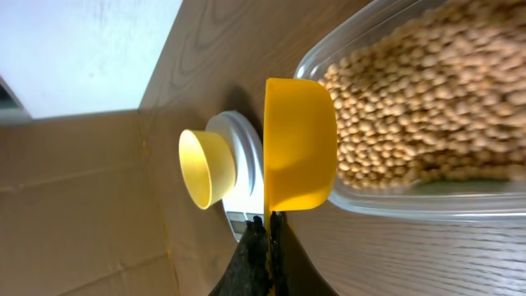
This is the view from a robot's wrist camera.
max dimension of the bright-yellow plastic scoop @ (300, 148) = 0.06m
the bright-yellow plastic scoop @ (300, 148) range from camera = 0.11m
